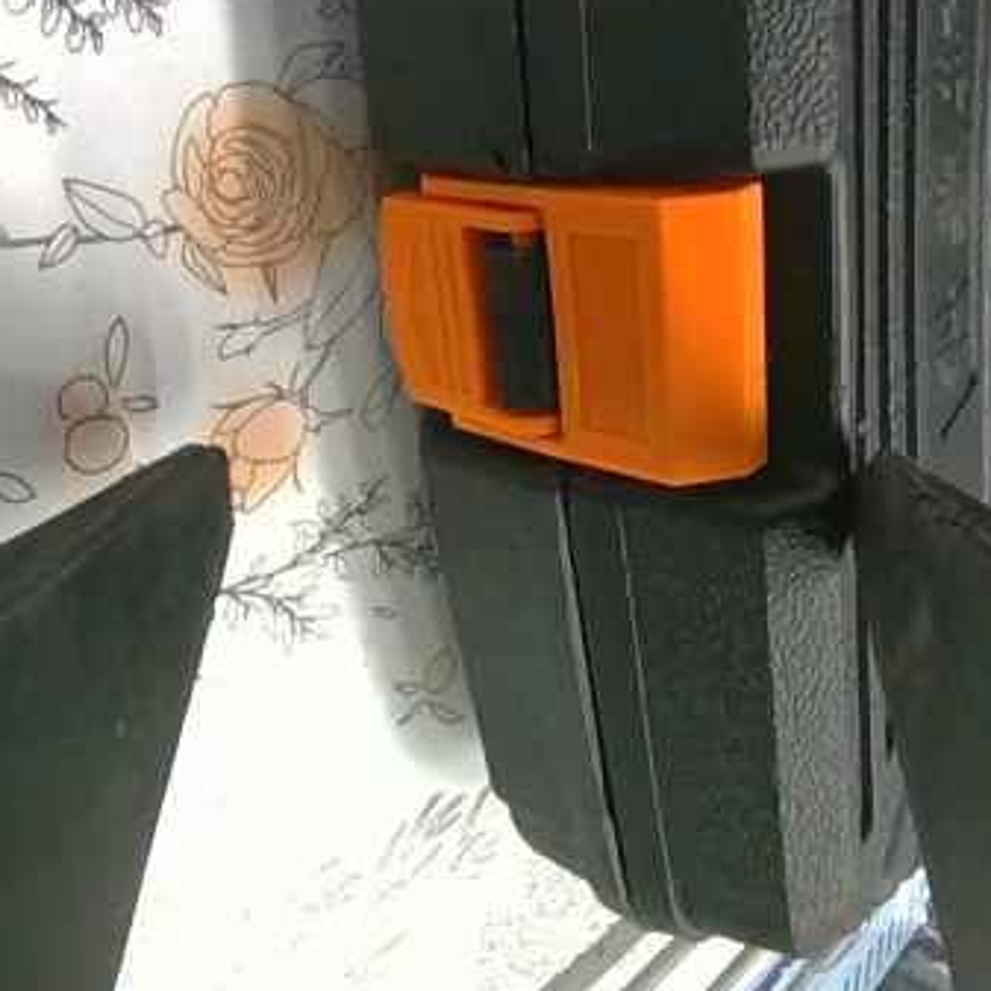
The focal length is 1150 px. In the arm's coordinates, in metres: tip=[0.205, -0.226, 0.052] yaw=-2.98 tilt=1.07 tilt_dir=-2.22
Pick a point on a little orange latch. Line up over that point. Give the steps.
Little orange latch: pixel (577, 322)
Going straight down, the gripper lands at: (481, 459)
Offset right in the image ≈ 0.001 m
Offset up in the image ≈ 0.021 m
Image right, in the arm's axes = (cos(yaw), sin(yaw)) = (cos(-2.98), sin(-2.98)) = (-0.987, -0.161)
Image up, in the arm's axes = (-sin(yaw), cos(yaw)) = (0.161, -0.987)
Move = offset right · image right + offset up · image up = 0.001 · (-0.987, -0.161) + 0.021 · (0.161, -0.987) = (0.002, -0.021) m
Goal = tip + move = (0.205, -0.226) + (0.002, -0.021) = (0.207, -0.247) m
Distance to move = √(0.002² + (-0.021)²) = 0.021 m
Lined up already (within 0.02 m)? 0.021 ≥ 0.02, so no
